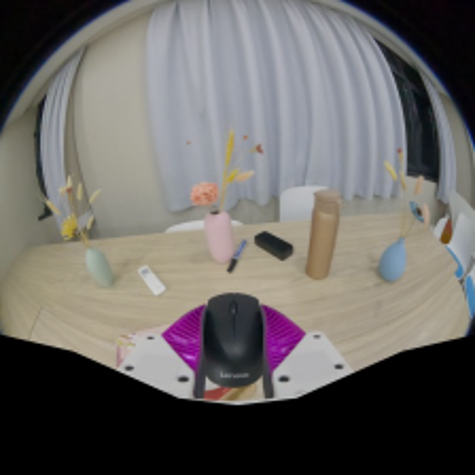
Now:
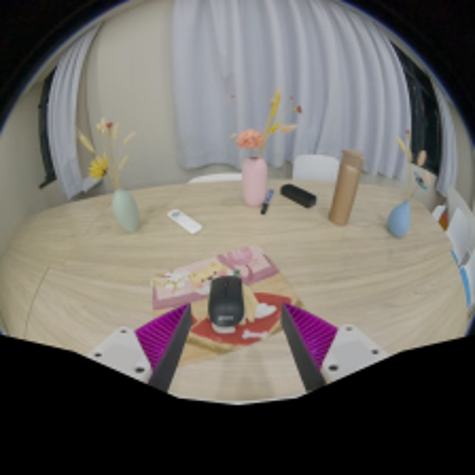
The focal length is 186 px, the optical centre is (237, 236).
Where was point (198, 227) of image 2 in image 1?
[162, 289]
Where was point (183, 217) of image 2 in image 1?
[150, 275]
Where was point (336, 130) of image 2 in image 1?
[324, 156]
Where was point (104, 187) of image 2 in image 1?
[98, 227]
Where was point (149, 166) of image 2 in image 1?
[136, 208]
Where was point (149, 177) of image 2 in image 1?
[137, 219]
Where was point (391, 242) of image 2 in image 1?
[381, 290]
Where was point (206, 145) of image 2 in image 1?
[189, 186]
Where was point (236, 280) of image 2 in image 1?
hidden
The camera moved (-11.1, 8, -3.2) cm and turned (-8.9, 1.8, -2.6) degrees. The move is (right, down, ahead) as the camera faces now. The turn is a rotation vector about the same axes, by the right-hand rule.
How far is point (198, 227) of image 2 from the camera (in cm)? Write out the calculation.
In image 1: (162, 289)
Lens distortion: too large to triangulate
Depth ≈ 48.1 cm
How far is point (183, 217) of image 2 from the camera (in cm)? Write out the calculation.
In image 1: (150, 275)
Lens distortion: too large to triangulate
Depth ≈ 52.1 cm
